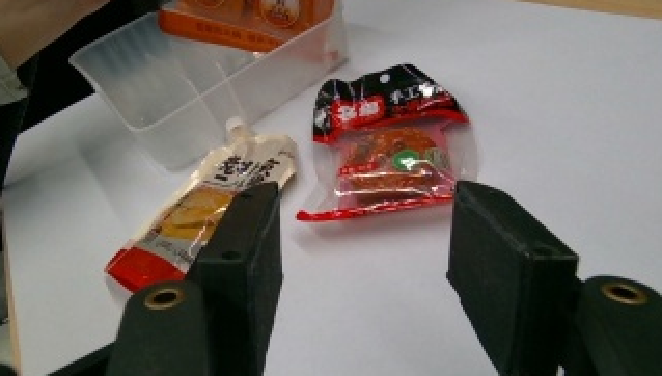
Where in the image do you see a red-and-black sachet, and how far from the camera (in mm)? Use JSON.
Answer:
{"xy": [389, 144], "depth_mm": 298}

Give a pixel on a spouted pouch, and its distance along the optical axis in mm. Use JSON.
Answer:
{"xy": [202, 210], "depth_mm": 308}

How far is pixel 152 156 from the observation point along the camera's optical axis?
38.5 centimetres

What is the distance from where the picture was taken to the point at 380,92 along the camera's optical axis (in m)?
0.356

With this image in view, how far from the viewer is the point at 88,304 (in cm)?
30.3

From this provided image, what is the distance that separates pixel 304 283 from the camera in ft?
0.854

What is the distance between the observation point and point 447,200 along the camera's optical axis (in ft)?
0.867

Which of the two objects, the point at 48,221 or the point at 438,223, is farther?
the point at 48,221

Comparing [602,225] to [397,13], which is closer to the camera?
[602,225]

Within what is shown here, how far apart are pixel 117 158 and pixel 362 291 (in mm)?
311

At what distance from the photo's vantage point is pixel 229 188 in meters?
0.335

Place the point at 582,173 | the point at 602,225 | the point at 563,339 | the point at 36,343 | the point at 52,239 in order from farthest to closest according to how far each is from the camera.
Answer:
1. the point at 52,239
2. the point at 36,343
3. the point at 582,173
4. the point at 602,225
5. the point at 563,339

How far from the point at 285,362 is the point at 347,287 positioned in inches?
2.01

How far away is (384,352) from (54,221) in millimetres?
321

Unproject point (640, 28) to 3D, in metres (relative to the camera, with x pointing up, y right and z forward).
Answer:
(0.126, 0.244, 0.353)

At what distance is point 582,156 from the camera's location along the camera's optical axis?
272 mm

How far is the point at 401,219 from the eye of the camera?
0.906 ft

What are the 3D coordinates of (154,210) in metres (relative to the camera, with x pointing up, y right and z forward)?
(-0.018, -0.140, 0.359)

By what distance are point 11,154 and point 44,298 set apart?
11.10 inches
